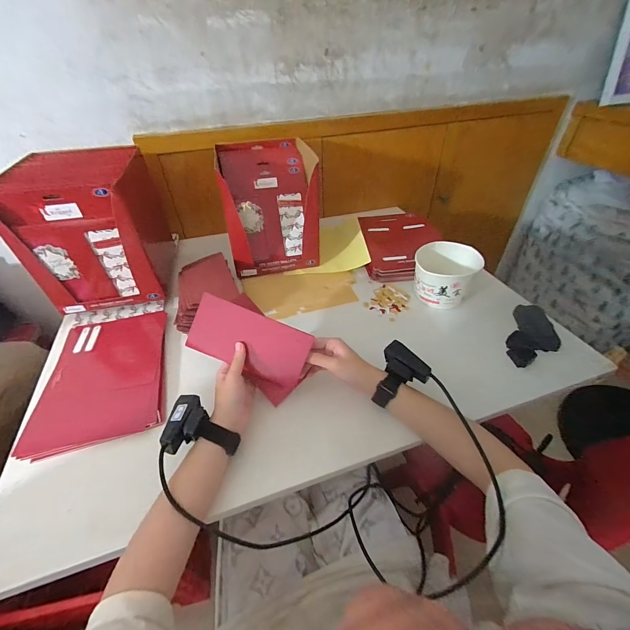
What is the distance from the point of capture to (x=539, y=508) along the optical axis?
0.31 m

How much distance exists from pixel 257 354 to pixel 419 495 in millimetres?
506

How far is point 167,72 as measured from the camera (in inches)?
27.05

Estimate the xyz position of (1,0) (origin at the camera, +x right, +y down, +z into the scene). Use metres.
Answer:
(-0.587, -0.588, 0.575)

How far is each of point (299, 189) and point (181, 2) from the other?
0.41 m

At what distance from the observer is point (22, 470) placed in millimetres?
417

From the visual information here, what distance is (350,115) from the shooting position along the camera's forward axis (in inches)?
34.05

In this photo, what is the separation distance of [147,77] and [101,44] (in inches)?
3.44

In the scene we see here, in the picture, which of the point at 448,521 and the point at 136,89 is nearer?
the point at 448,521

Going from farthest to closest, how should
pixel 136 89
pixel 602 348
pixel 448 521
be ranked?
pixel 602 348
pixel 136 89
pixel 448 521

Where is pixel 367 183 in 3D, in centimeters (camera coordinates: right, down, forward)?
(16.9, -42.1, 98.5)

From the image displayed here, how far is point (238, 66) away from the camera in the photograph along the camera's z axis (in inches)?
28.18

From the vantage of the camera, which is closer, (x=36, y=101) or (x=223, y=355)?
(x=223, y=355)

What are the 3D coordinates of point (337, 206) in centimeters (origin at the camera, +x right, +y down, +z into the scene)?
(7.6, -36.5, 103.1)

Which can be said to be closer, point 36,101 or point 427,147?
point 36,101

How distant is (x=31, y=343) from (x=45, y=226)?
0.47 metres

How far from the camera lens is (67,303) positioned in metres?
0.60

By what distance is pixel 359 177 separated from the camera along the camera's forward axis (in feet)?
3.19

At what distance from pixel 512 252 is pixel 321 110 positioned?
1.08 meters

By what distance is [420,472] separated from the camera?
2.196 feet

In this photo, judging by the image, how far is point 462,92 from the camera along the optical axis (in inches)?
35.07

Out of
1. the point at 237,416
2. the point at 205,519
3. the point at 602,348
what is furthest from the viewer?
the point at 602,348

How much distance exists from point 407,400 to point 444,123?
3.006 ft
